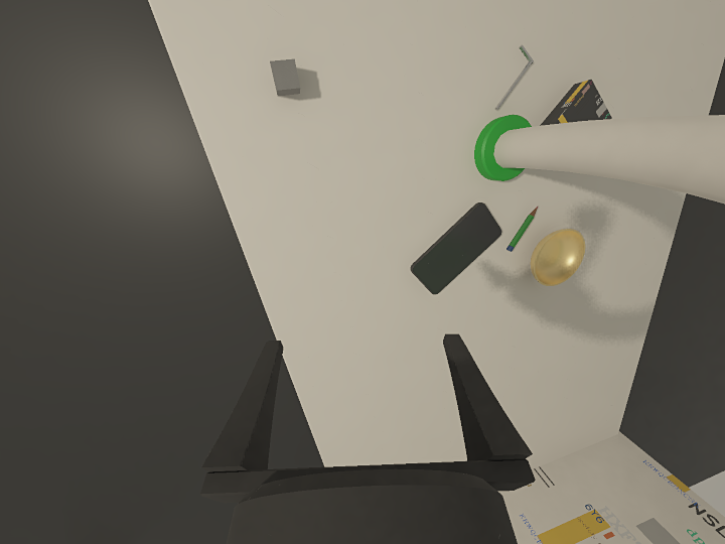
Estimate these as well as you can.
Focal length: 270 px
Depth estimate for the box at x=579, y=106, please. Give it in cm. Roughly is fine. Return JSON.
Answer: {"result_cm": 39}
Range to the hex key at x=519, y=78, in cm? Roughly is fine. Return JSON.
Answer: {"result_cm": 38}
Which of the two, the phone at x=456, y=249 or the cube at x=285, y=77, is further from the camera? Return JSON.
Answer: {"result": "phone"}
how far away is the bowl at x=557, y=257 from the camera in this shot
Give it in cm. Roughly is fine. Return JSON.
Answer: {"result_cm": 51}
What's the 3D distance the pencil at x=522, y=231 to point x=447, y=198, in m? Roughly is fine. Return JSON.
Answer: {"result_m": 0.15}
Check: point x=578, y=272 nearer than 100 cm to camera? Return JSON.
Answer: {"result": true}
